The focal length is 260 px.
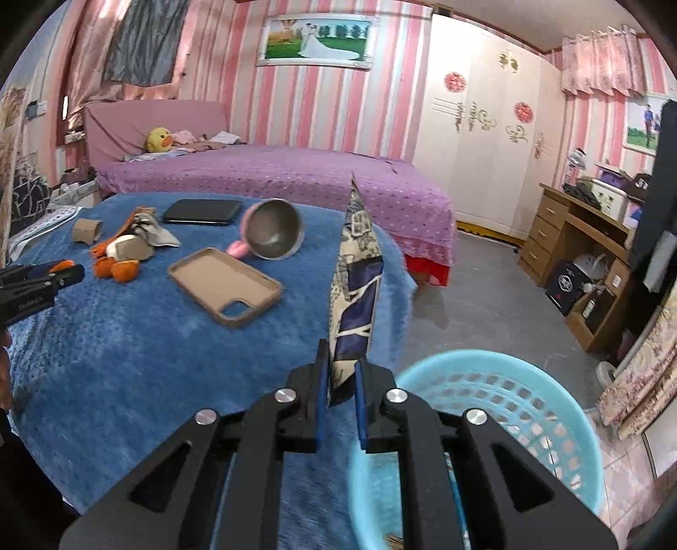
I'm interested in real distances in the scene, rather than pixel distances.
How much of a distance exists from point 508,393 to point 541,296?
1.749 metres

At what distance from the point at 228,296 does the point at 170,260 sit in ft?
0.446

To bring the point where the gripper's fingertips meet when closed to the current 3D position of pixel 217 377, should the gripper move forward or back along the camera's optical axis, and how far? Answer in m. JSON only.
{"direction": "forward", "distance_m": 0.044}

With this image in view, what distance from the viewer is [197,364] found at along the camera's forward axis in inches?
7.09

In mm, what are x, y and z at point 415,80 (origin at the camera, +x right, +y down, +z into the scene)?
(846, -2193, 2191)

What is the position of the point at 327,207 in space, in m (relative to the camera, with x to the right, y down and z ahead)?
(-0.048, -0.287, 1.035)

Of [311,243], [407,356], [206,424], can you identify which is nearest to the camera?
[206,424]

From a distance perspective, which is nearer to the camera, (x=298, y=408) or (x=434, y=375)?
(x=298, y=408)

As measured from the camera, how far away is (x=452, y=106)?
5.955ft

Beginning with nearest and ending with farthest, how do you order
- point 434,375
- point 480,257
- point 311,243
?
point 434,375 < point 311,243 < point 480,257

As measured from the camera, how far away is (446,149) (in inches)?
79.84

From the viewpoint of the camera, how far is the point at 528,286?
156.0cm

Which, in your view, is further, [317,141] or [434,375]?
[317,141]

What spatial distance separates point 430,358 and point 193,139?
2686mm

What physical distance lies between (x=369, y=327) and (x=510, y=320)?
141.4cm

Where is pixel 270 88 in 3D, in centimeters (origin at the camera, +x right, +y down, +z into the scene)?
(-81.8, -223.5, 241.1)

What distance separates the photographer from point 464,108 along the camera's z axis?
1.799 meters

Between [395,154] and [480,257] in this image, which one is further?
[395,154]

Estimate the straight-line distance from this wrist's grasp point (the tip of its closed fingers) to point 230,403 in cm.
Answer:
9.8

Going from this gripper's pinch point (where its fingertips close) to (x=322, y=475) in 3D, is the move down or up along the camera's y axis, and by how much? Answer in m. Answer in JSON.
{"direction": "down", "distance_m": 0.084}

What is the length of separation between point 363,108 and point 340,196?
2.144m

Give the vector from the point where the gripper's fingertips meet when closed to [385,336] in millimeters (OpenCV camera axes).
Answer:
(52, 31, 164)

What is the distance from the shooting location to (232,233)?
1.296ft

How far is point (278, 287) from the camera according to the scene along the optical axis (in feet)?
0.877

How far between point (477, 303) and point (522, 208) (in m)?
1.659

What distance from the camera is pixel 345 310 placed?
98mm

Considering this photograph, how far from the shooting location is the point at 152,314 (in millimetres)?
217
